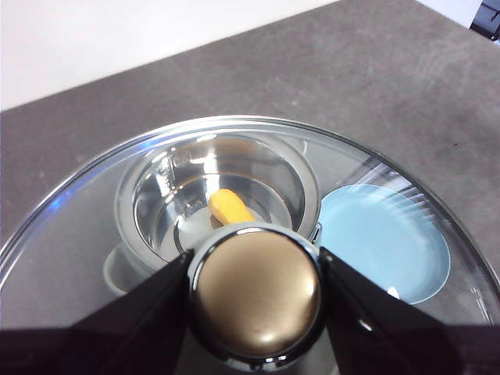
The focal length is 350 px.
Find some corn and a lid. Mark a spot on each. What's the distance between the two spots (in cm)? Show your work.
Corn: pixel (228, 207), depth ≈ 47.0 cm
Lid: pixel (72, 258), depth ≈ 50.8 cm
Difference in the image plane ≈ 23.7 cm
Depth difference = 50.8 - 47.0 = 3.8 cm
Straight-line distance = √(difference in the image plane² + depth difference²) = √(23.7² + 3.8²) = 24.0 cm
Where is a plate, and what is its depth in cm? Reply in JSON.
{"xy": [376, 230], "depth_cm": 53.6}
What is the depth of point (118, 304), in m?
0.09
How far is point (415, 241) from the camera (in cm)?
52.5
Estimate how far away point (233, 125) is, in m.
0.25
